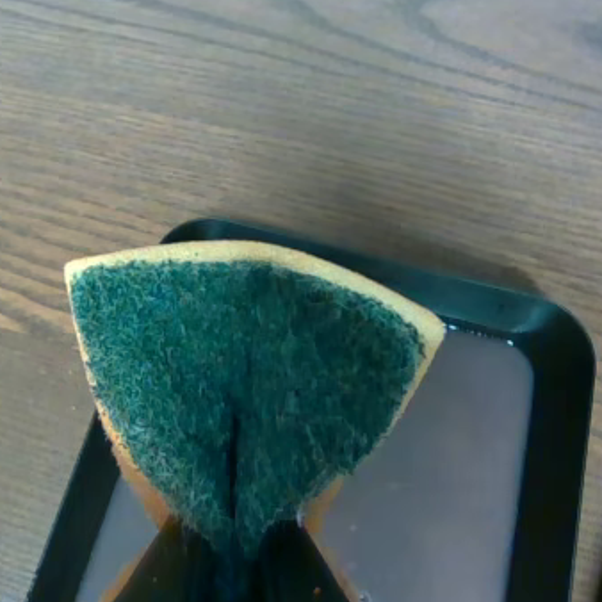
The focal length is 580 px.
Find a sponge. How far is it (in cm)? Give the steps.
Pixel: (255, 349)
Endpoints: (147, 504), (283, 247)
Apparent span = √((283 - 147)² + (504 - 247)²) = 291 px
True span ≈ 4.2 cm
Depth = focal length · true span / apparent span = 580 · 4.2 / 291 = 8.4 cm
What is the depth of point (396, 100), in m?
0.323
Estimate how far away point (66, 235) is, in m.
0.307
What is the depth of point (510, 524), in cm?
24.5
